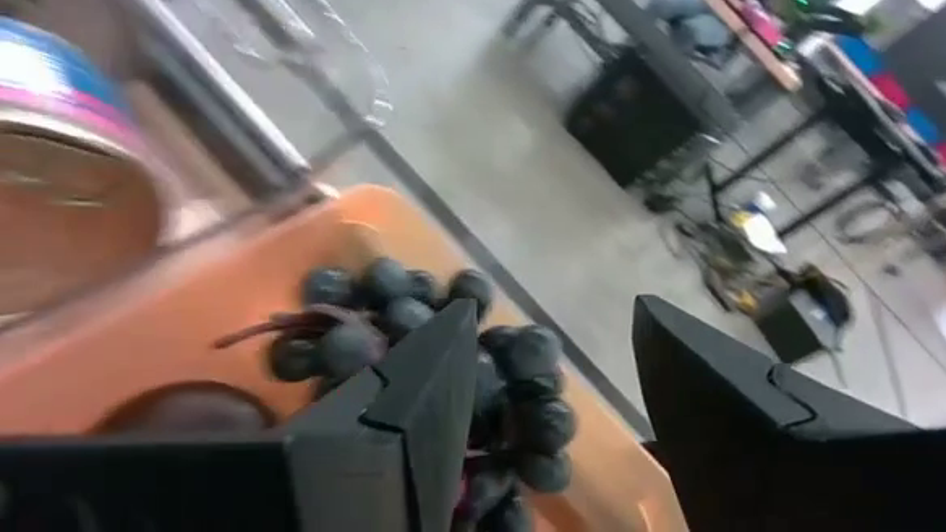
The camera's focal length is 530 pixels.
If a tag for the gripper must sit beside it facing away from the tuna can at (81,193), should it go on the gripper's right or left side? right
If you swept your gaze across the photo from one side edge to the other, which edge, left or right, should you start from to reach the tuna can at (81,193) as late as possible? right
